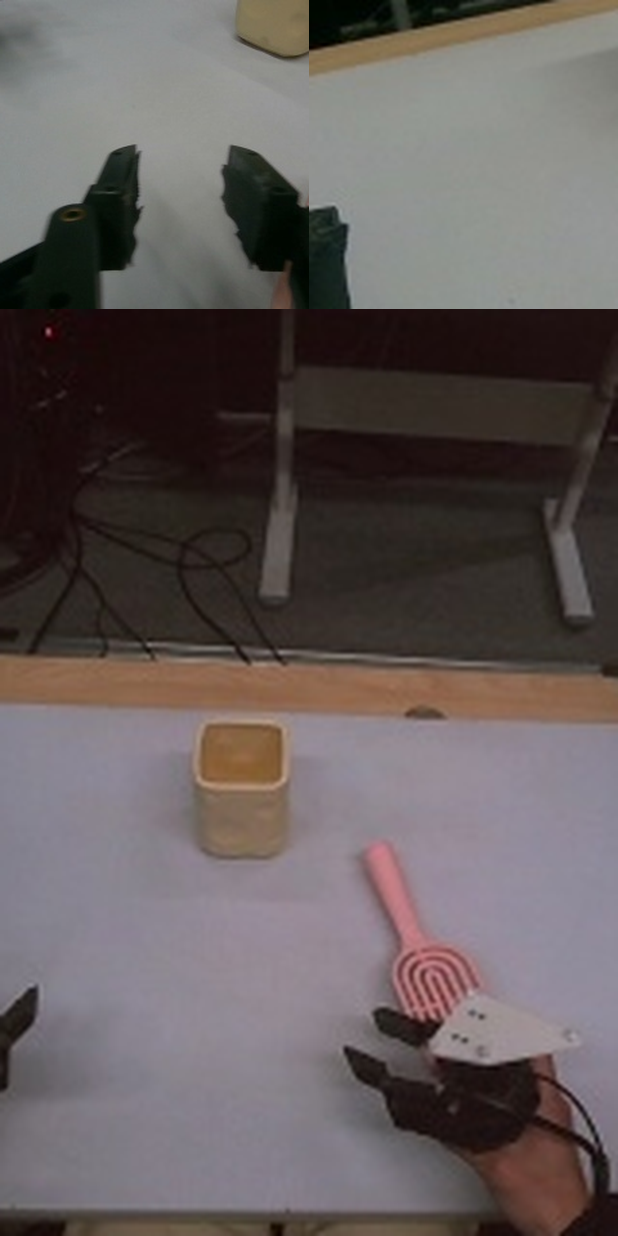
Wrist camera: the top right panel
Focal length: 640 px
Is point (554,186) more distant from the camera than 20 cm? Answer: yes
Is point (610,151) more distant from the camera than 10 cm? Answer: yes
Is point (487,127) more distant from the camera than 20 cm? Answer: yes
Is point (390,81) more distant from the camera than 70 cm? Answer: no
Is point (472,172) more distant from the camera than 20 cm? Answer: yes
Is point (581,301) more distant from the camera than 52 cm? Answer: no
